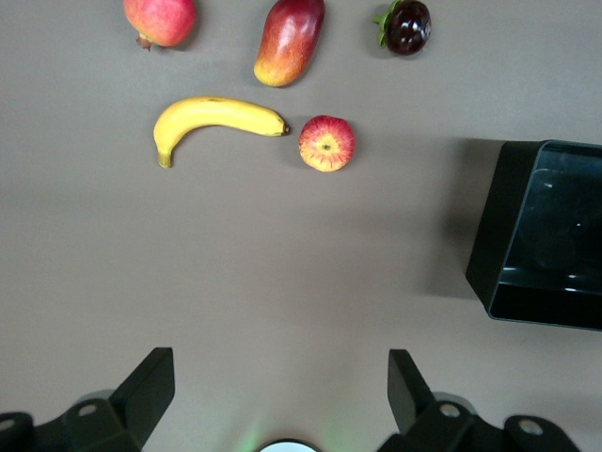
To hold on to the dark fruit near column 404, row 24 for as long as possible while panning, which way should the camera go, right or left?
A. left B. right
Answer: B. right
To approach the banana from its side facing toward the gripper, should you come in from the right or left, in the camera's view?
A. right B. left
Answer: A. right
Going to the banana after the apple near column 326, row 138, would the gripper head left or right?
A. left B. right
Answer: A. left
